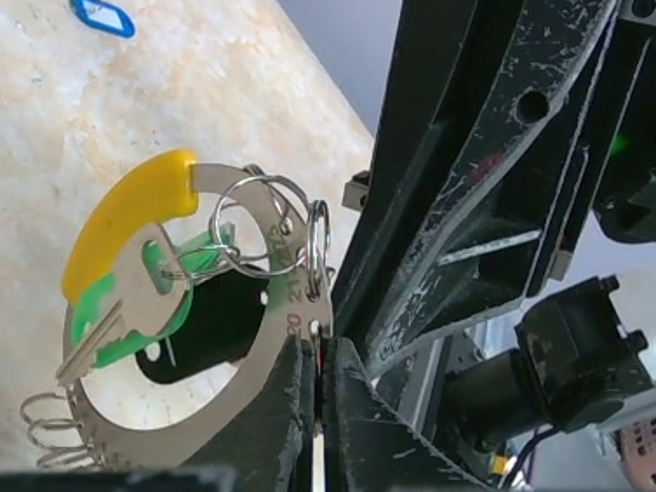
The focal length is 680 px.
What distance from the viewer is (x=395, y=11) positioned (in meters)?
0.74

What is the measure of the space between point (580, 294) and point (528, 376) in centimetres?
7.1

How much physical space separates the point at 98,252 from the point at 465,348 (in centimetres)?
46.4

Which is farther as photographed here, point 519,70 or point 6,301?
point 6,301

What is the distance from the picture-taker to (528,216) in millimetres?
201

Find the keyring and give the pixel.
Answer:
(180, 414)

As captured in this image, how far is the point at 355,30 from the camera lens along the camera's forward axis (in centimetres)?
75.3

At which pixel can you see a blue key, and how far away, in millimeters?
(93, 6), 413 millimeters

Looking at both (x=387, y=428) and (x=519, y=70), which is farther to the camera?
(x=519, y=70)

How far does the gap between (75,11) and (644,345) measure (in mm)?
409

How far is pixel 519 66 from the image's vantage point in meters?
0.17

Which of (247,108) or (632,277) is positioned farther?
(247,108)

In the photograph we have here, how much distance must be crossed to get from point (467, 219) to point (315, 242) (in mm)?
44

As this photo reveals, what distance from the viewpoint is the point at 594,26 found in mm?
170

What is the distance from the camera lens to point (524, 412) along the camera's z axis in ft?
1.63

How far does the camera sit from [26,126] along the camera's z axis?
324mm

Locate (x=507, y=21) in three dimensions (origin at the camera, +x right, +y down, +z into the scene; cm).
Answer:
(4.7, -5.9, 18.2)

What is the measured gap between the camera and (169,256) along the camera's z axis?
17.8cm

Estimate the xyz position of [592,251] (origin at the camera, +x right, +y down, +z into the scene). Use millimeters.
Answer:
(306, 6, 788)
